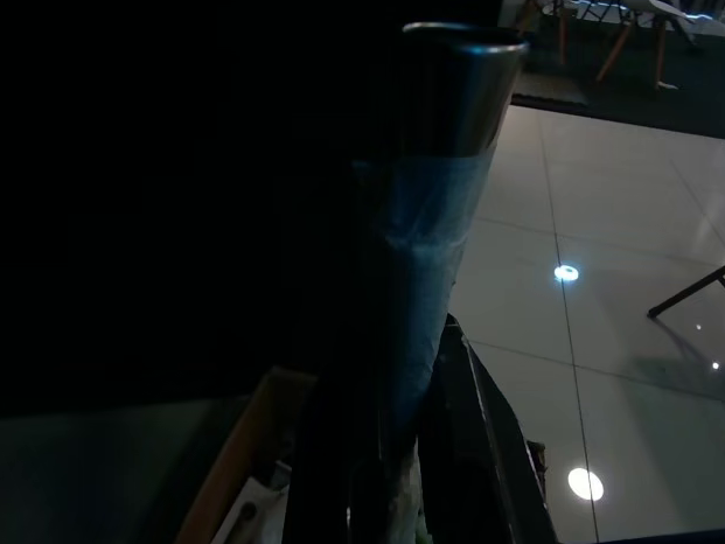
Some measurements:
In terms of distance to the camera, which is greater: point (x=55, y=447) or point (x=599, y=371)?
point (x=599, y=371)
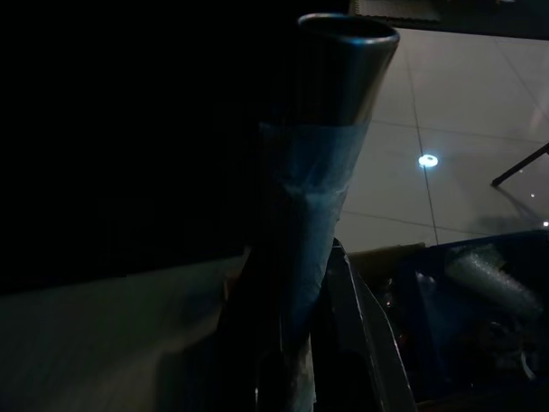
In terms of distance to the camera, which is greater: point (x=312, y=212) or point (x=516, y=208)?
point (x=516, y=208)
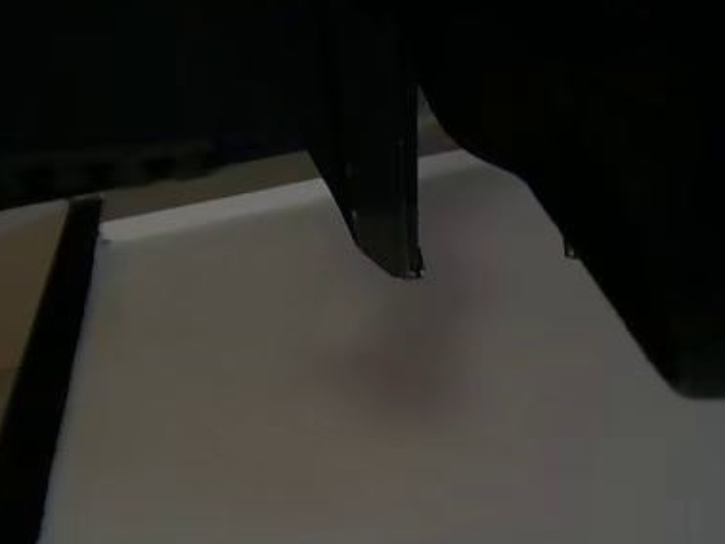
In terms of distance to the camera, which is greater: point (x=184, y=518) or point (x=184, y=326)?
point (x=184, y=326)
